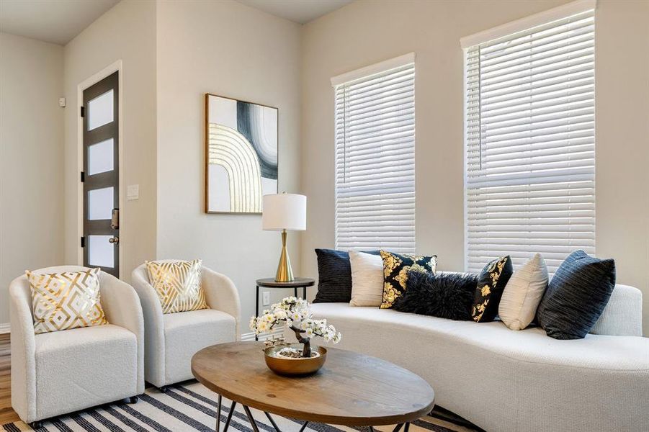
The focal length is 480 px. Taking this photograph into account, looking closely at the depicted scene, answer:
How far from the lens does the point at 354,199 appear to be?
13.7 ft

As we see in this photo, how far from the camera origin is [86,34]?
472 cm

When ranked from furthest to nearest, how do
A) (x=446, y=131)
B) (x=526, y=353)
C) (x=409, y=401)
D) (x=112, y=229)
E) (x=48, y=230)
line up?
(x=48, y=230)
(x=112, y=229)
(x=446, y=131)
(x=526, y=353)
(x=409, y=401)

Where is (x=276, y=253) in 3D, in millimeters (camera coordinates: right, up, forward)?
(-434, -339, 4426)

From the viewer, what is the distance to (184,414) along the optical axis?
2.65 metres

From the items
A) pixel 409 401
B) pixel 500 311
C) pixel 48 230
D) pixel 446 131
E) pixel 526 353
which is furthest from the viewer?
pixel 48 230

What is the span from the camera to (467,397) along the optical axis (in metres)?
2.42

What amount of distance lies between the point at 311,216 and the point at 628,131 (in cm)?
262

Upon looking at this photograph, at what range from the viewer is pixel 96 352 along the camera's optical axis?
2.66 meters

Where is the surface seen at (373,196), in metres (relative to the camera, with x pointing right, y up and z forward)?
(0.41, 0.16, 4.03)

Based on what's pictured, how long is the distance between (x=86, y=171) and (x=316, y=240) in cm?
241

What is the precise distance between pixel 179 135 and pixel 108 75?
3.83ft

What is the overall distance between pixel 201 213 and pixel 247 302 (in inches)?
35.0

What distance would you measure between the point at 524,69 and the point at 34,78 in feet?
15.6

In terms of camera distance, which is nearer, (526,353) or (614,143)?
(526,353)

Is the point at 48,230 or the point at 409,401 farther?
the point at 48,230

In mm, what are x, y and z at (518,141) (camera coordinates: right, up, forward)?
(1266, 485, 3154)

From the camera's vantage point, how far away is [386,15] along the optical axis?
3.90 m

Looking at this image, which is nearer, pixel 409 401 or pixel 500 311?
pixel 409 401

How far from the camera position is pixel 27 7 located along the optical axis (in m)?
4.28

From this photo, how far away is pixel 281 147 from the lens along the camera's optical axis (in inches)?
176

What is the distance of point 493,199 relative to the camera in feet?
10.6

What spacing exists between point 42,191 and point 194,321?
3.03 meters
